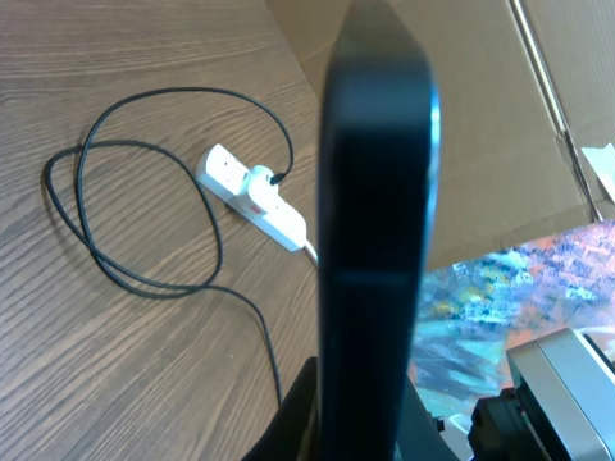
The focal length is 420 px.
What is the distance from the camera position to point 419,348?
1.207 metres

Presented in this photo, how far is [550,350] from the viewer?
0.125 m

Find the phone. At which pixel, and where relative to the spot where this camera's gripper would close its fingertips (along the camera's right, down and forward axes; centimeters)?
(373,192), offset (0.1, -3.8, -5.1)

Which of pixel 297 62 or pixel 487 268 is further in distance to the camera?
pixel 487 268

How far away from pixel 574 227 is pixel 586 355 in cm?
93.6

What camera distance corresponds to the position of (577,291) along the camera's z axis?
971 mm

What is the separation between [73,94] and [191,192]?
0.538 feet

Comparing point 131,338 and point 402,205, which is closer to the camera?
point 402,205

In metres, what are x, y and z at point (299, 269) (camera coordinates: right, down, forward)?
(-0.012, 0.063, 0.676)

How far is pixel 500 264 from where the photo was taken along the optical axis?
1010 mm

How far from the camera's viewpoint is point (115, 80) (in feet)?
1.659

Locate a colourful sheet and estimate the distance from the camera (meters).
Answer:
(566, 295), 0.985 meters

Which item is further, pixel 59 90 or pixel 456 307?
pixel 456 307

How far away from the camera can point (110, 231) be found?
437 millimetres

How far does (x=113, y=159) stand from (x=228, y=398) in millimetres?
296

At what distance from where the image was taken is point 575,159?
837 mm

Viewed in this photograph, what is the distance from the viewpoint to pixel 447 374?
120.9 centimetres

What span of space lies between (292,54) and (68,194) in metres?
0.647

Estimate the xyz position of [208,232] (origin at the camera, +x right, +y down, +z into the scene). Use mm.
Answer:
(-126, 2, 543)
